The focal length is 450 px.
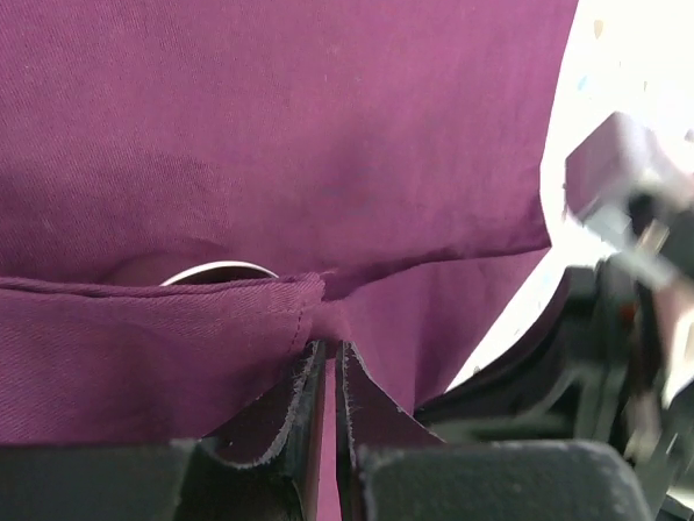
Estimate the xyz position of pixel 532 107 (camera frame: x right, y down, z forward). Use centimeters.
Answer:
(11.9, -9.8, 28.7)

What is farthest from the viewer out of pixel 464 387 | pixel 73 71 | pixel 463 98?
pixel 463 98

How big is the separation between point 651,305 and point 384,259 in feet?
0.382

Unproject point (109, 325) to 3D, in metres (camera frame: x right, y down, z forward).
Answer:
(-0.061, 0.017, 0.116)

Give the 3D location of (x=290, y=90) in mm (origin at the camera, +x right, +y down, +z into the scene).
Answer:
(-21, -63, 169)

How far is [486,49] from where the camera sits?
0.241 metres

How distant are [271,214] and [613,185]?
0.116 meters

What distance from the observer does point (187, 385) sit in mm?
135

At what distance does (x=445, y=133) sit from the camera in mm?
236

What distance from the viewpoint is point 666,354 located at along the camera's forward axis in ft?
0.420

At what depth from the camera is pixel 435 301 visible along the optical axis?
244mm

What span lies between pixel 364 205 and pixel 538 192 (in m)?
0.168

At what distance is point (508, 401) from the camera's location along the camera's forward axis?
180 mm

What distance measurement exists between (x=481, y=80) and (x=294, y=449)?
0.762ft

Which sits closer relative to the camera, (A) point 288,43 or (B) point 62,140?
(B) point 62,140

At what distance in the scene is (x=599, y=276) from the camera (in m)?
0.166

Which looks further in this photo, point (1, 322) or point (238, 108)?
point (238, 108)

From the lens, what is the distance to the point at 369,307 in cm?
21.8

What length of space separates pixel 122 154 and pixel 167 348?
2.35 inches

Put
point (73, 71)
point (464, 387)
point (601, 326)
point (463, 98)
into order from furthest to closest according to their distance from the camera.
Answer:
point (463, 98)
point (464, 387)
point (601, 326)
point (73, 71)

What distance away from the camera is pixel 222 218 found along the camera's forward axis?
164 mm

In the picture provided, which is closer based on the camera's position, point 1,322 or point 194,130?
point 1,322

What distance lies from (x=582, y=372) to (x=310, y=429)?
0.102 meters
